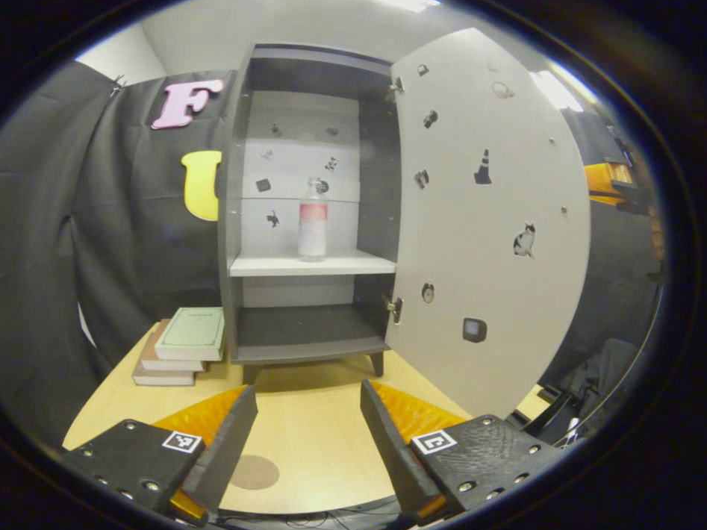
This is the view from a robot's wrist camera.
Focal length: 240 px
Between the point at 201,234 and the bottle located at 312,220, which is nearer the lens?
The bottle located at 312,220.

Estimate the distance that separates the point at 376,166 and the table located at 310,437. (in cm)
76.9 cm.

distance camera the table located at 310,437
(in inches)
14.1 in.

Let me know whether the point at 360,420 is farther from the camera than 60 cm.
No.

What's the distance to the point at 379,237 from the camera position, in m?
0.634 m.

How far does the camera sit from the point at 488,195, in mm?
288 mm.

